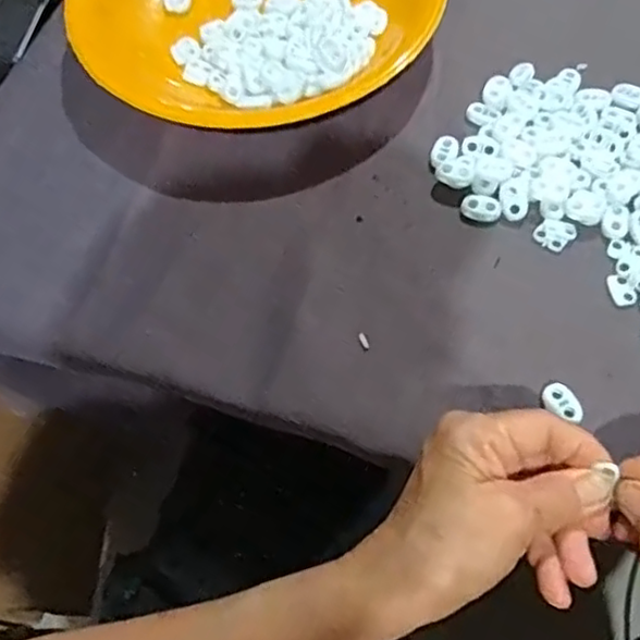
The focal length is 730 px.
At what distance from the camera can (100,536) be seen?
69.3 centimetres

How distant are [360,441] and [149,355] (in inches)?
4.74

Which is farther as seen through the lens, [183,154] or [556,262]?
[183,154]

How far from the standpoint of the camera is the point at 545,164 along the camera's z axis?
0.417 m

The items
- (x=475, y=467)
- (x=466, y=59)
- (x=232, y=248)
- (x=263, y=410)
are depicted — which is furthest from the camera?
(x=466, y=59)

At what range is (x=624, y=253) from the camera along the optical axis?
39.4 cm

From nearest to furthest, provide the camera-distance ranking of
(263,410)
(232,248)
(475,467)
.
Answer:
(475,467) → (263,410) → (232,248)

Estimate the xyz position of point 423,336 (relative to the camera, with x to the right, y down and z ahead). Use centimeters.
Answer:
(5.5, 0.9, 38.6)

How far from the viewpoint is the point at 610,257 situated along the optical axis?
394 millimetres

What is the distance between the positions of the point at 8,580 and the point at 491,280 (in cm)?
50.4

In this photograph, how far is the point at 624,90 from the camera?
44.0 cm

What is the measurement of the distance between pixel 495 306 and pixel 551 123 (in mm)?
126

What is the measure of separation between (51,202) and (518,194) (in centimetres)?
27.9

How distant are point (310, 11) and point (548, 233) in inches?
8.54

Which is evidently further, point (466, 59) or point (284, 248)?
point (466, 59)

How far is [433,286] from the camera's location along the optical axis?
1.312 ft

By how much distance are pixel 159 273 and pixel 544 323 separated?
8.40 inches

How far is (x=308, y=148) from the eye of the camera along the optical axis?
0.447 meters

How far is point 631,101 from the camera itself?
435 mm

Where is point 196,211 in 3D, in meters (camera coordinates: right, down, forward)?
(-0.073, -0.064, 0.427)

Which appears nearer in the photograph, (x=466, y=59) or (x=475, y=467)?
(x=475, y=467)

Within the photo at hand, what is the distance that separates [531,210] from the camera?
0.410 m

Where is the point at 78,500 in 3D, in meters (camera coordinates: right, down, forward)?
(-0.221, 0.165, 0.680)
